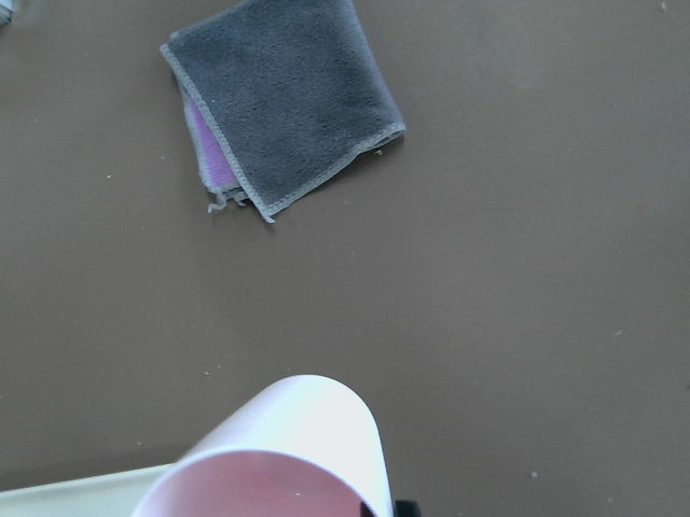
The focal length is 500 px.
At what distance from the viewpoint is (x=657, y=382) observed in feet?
0.895

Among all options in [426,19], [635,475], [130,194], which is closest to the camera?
[635,475]

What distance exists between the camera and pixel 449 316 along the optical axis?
0.971 feet

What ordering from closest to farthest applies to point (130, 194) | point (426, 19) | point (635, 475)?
point (635, 475) < point (426, 19) < point (130, 194)

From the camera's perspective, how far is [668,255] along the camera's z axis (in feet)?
0.903

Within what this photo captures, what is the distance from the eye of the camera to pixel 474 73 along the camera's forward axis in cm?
29.9

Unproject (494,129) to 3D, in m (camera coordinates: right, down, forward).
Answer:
(0.088, -0.076, 0.296)

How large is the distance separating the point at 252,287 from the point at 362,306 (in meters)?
0.072

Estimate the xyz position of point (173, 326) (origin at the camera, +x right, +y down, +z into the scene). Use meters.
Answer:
(-0.114, 0.046, 0.328)

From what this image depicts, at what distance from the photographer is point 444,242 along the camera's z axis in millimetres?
298

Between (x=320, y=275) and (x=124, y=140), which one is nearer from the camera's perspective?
(x=320, y=275)

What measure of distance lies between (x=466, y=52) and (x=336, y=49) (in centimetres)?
7.9

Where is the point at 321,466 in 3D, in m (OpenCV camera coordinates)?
(-0.007, 0.062, 0.148)

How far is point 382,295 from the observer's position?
0.997 feet

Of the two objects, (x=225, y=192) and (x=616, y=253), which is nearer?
(x=616, y=253)

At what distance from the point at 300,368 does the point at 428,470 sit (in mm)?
97

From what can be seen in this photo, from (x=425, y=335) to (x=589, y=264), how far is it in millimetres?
101

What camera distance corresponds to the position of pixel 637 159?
281 millimetres

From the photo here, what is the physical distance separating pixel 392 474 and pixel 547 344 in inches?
4.68

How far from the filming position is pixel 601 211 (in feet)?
0.928

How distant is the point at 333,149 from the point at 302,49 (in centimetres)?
6.9

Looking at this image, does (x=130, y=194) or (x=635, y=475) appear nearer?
(x=635, y=475)

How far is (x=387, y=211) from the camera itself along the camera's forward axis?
30.5cm
